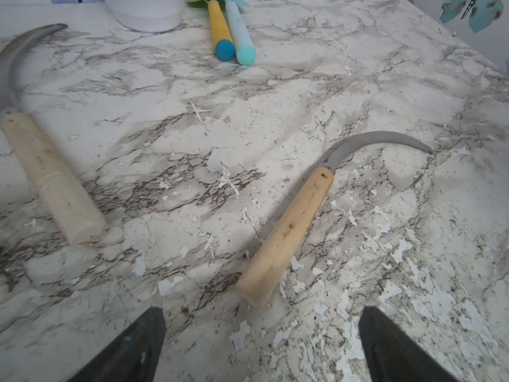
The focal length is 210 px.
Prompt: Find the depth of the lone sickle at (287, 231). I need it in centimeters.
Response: About 15.7 cm.

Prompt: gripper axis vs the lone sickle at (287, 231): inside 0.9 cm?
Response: No.

